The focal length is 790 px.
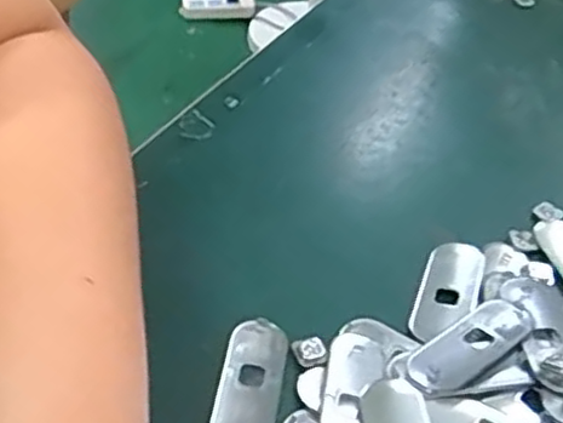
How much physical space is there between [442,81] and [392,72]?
0.079ft

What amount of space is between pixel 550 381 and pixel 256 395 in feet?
0.296

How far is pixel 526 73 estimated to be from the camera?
395 millimetres

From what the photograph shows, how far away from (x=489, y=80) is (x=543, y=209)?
0.092m

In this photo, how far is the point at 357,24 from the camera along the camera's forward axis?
16.48 inches

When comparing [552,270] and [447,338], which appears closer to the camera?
[447,338]

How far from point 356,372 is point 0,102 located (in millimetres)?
137

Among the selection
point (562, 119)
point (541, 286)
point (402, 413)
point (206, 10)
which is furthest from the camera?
point (206, 10)

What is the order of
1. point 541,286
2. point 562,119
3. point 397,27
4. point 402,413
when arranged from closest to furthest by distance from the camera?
1. point 402,413
2. point 541,286
3. point 562,119
4. point 397,27

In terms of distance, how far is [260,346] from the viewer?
258mm

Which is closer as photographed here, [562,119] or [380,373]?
[380,373]

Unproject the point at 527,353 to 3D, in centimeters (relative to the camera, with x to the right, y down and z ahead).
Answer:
(7.8, 4.5, 25.8)

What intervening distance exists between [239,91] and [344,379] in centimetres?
16.1

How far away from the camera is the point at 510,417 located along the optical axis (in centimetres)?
24.4

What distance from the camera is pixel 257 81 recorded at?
0.372 metres

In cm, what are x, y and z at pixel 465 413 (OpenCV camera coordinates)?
(5.5, 6.1, 24.4)

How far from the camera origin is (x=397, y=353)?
259 millimetres

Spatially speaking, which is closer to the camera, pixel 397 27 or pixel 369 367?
pixel 369 367

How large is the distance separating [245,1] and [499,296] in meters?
1.456

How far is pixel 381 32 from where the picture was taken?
1.363 ft

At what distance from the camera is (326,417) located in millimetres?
242

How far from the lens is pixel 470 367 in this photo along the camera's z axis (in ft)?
0.836

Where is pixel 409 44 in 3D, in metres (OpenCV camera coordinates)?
(0.066, -0.086, 0.411)
